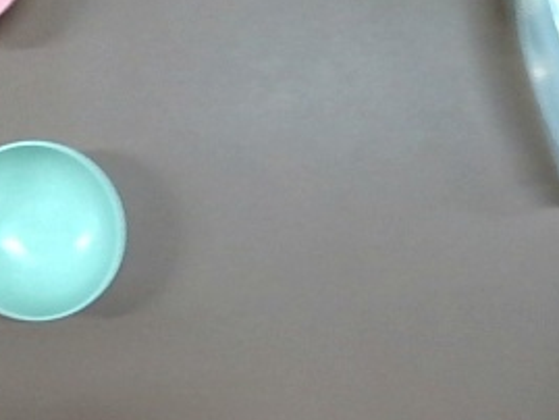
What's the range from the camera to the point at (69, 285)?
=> Roughly 0.63m
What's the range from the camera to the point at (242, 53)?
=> Roughly 0.66m
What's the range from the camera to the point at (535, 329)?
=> Roughly 0.69m
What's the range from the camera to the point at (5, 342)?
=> Roughly 0.65m
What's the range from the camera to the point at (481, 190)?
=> Roughly 0.68m
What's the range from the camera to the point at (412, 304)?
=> Roughly 0.68m
